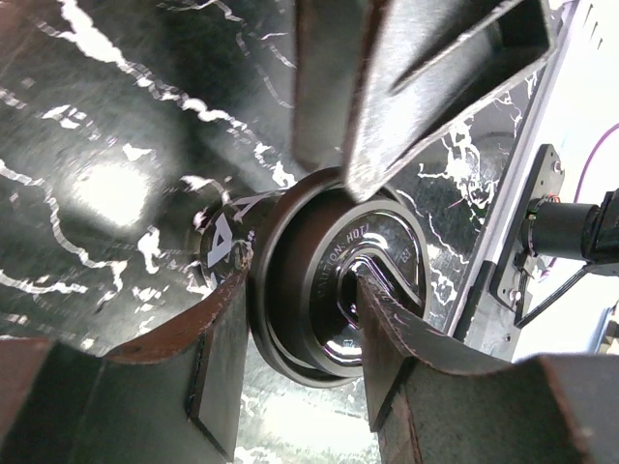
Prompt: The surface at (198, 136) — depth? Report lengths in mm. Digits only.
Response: 205

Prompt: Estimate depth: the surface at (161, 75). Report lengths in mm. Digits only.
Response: 190

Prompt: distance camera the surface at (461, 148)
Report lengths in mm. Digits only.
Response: 356

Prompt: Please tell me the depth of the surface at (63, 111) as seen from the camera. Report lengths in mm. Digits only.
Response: 167

